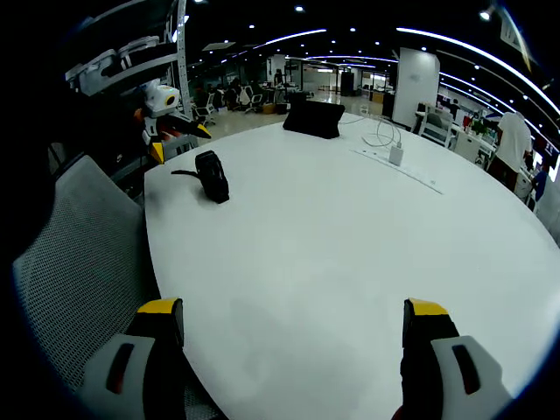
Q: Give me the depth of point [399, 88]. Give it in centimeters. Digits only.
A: 391.4
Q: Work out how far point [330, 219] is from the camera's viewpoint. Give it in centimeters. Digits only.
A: 30.2
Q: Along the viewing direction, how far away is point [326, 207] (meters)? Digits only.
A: 0.324
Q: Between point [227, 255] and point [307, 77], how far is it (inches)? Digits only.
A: 260.8
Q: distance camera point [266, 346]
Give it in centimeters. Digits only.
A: 15.9
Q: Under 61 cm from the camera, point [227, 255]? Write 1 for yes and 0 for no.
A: 1
